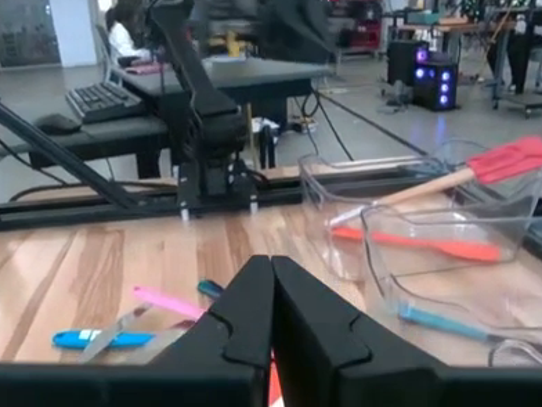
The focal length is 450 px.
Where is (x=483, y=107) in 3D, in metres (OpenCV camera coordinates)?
(2.196, -1.002, 4.892)

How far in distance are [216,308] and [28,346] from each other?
432mm

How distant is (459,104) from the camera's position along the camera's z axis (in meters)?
4.962

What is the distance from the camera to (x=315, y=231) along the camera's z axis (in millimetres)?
634

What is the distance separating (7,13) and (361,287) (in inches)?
199.56

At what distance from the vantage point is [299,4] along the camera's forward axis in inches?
17.45

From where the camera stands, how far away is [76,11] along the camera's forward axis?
4.499m

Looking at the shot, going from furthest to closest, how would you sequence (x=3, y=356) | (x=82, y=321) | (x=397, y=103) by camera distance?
(x=397, y=103) > (x=82, y=321) > (x=3, y=356)

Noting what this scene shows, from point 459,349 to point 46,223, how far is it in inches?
22.67

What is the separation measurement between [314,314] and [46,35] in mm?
5257

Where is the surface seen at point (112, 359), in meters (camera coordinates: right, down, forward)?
(-0.146, 0.143, 0.404)

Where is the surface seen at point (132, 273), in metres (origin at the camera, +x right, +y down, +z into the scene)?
(-0.172, 0.086, 0.543)

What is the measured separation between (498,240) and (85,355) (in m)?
0.470

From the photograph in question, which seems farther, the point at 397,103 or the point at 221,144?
the point at 397,103

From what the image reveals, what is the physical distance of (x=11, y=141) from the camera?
68.6 cm

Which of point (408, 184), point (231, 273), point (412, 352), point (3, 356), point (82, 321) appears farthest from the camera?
point (408, 184)

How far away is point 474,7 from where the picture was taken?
4859 millimetres

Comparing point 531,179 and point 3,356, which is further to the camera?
point 531,179

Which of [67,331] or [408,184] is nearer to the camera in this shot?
[67,331]

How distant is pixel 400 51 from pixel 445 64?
0.509 m

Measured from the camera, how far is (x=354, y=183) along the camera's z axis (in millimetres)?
763

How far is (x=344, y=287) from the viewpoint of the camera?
51.2 centimetres

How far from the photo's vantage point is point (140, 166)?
0.966m
